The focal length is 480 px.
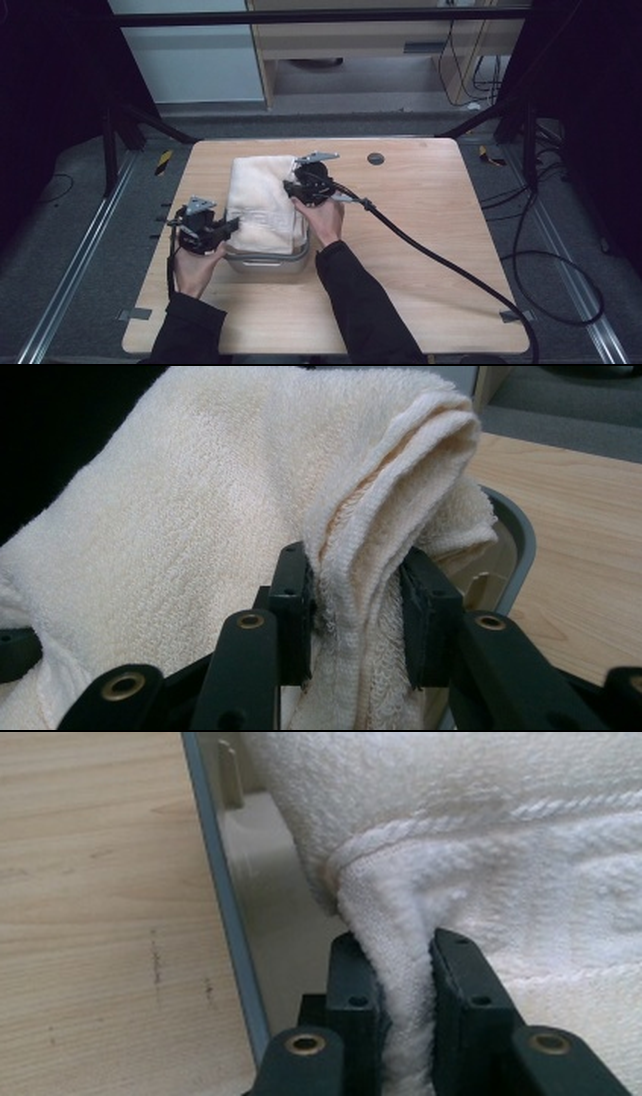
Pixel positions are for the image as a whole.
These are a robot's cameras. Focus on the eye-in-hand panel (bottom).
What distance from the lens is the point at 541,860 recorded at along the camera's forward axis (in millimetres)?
110

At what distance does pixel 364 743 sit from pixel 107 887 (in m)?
0.186

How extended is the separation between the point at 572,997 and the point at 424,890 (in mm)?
49

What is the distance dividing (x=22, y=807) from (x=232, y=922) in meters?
0.208

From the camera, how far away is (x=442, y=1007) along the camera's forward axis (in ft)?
0.279

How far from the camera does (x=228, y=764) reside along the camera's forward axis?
253 millimetres

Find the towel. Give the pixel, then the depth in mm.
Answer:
(590, 876), 114 mm

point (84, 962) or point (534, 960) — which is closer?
point (534, 960)

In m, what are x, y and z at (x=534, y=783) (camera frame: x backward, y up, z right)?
(-0.106, 0.029, 0.048)

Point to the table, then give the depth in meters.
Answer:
(27, 898), 0.237 meters

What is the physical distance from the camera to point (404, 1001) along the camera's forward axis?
89 mm

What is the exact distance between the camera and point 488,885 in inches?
4.26

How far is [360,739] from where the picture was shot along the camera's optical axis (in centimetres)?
9.6

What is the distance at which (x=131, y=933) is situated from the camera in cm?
22.7

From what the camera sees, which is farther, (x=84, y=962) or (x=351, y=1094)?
(x=84, y=962)

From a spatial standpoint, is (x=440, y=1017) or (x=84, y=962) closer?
(x=440, y=1017)

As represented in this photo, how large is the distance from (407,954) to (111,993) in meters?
0.161

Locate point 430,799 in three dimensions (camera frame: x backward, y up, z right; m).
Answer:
(-0.098, 0.023, 0.023)

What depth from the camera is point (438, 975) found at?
89 mm
